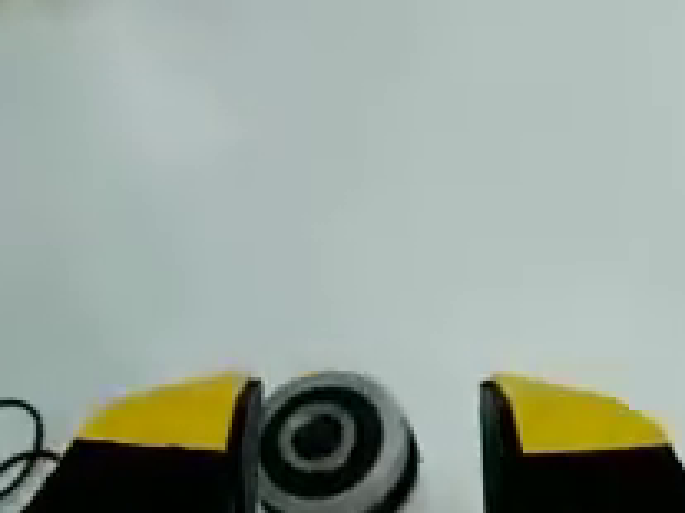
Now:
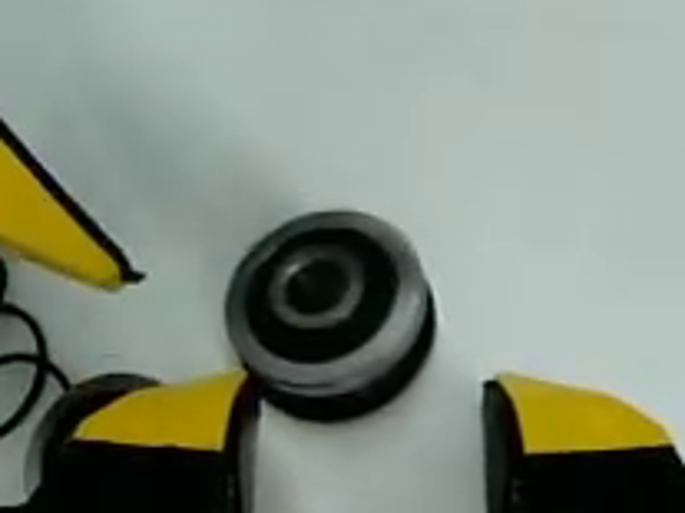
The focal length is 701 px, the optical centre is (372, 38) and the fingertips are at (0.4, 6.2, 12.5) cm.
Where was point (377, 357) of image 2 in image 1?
[372, 486]
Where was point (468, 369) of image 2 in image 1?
[454, 482]
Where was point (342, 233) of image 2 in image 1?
[336, 391]
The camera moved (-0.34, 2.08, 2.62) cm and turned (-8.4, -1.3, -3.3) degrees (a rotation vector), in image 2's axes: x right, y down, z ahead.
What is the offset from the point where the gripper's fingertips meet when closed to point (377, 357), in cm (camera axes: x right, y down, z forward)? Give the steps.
Same point in image 1: (372, 486)
Lens distortion: too large to triangulate
Depth by eye ≈ 11.9 cm
Right of the camera ≈ 0.1 cm
Down from the camera ≈ 5.8 cm
Offset = (right, down, depth) - fingertips = (0.1, 5.8, 11.9) - (0.4, 6.2, 12.5) = (-0.3, -0.4, -0.6) cm
Would the fingertips close on that exact spot? yes
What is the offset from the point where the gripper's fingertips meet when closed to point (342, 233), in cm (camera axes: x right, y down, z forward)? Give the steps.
Same point in image 1: (336, 391)
Lens distortion: too large to triangulate
Depth by eye ≈ 14.1 cm
Right of the camera = (x - centre x) × depth / focal length = (342 - 372) × 14.1 / 701 = -0.6 cm
Down from the camera = (y - centre y) × depth / focal length = (233 - 38) × 14.1 / 701 = 3.9 cm
Offset = (right, down, depth) - fingertips = (-0.6, 3.9, 14.1) - (0.4, 6.2, 12.5) = (-1.0, -2.3, 1.6) cm
Would the fingertips close on that exact spot? no
